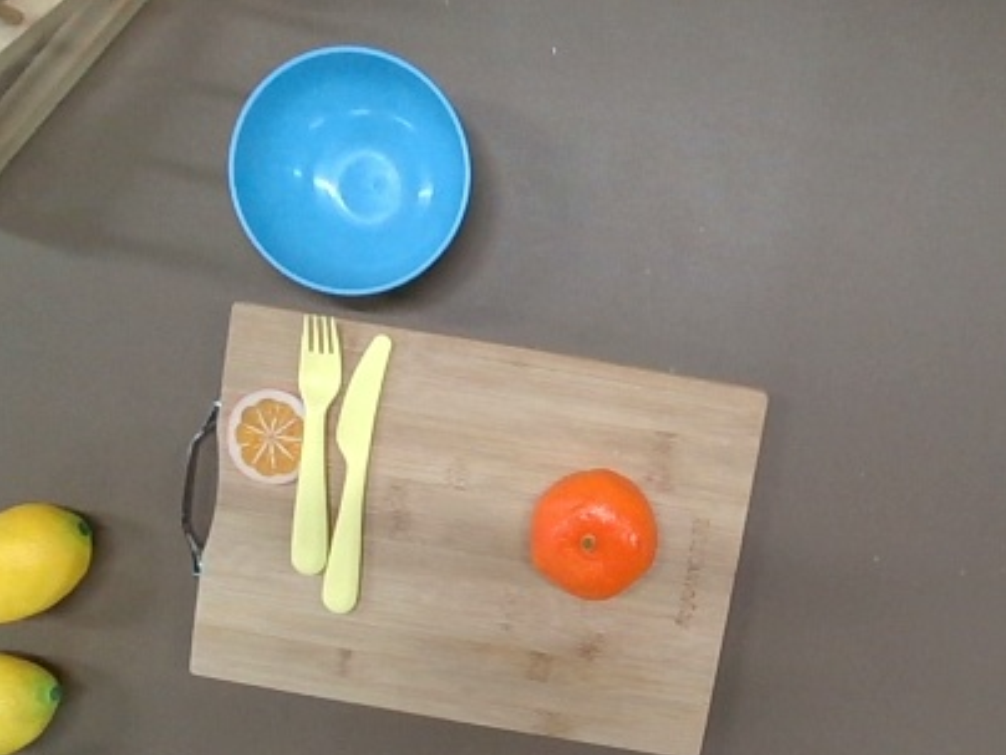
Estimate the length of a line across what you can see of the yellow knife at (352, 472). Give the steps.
Physical span ≈ 16.7 cm
Opposite edges: (334, 612), (369, 345)
Span in pixels = √((369 - 334)² + (612 - 345)²) = 269 px
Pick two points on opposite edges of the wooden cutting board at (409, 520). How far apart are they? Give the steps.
Physical span ≈ 32.4 cm
Opposite edges: (218, 488), (733, 576)
Span in pixels = √((733 - 218)² + (576 - 488)²) = 522 px
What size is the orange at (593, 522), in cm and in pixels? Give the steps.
Physical span ≈ 7.4 cm
Opposite edges: (593, 469), (593, 599)
Span in pixels = 599 - 469 = 130 px
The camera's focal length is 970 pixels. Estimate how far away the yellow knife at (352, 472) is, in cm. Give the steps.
Depth = focal length · physical span / span in pixels = 970 · 16.7 / 269 = 60.2 cm
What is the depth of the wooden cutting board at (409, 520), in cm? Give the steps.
Depth = focal length · physical span / span in pixels = 970 · 32.4 / 522 = 60.2 cm
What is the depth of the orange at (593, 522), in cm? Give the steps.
Depth = focal length · physical span / span in pixels = 970 · 7.4 / 130 = 55.2 cm
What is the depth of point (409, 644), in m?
0.607
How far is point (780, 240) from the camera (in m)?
0.589
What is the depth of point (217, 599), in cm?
60.5
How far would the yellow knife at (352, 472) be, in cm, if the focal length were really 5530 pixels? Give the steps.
Depth = focal length · physical span / span in pixels = 5530 · 16.7 / 269 = 343.3 cm
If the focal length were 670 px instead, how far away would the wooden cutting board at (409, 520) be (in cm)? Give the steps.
Depth = focal length · physical span / span in pixels = 670 · 32.4 / 522 = 41.6 cm
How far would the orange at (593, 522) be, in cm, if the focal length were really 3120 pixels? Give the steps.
Depth = focal length · physical span / span in pixels = 3120 · 7.4 / 130 = 177.6 cm
